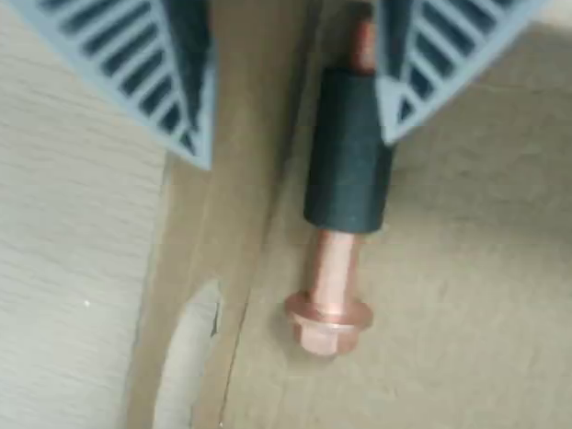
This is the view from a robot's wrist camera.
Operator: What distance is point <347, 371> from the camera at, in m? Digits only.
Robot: 0.160
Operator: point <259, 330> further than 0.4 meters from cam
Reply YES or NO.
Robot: NO
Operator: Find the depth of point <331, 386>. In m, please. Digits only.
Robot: 0.160
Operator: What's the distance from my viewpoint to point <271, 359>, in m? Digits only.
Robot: 0.163
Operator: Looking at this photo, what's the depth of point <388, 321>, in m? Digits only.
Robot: 0.158
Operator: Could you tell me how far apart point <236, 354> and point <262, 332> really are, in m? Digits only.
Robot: 0.014
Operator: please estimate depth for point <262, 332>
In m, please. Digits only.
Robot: 0.164
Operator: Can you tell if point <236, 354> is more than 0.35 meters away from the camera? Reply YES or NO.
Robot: NO
